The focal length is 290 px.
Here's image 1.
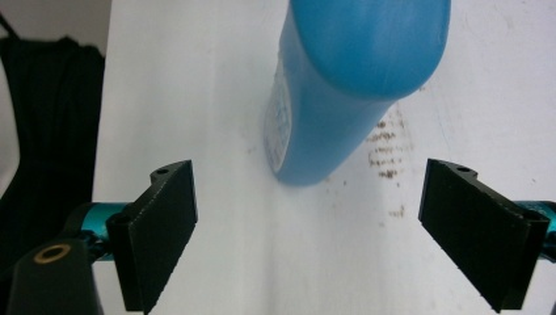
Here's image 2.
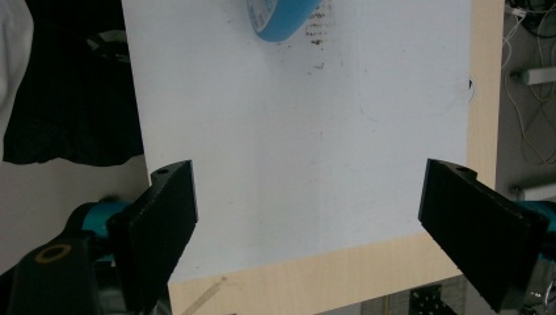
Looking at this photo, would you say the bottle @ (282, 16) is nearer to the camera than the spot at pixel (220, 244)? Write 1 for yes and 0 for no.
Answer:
1
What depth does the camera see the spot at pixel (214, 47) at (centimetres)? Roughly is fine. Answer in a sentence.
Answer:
The scene depth at the spot at pixel (214, 47) is 36 centimeters.
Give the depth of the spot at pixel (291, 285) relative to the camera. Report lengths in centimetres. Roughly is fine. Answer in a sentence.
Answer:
Seen from the camera, the spot at pixel (291, 285) lies at a depth of 45 centimeters.
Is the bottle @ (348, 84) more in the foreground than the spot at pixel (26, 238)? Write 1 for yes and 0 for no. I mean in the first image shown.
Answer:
1
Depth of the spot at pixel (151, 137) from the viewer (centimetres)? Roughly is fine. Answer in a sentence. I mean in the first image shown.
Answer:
The distance from the camera to the spot at pixel (151, 137) is 23 centimeters.
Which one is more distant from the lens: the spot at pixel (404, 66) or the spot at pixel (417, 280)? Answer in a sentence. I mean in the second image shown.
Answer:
Between the spot at pixel (417, 280) and the spot at pixel (404, 66), the one that lies farther from the camera is the spot at pixel (417, 280).
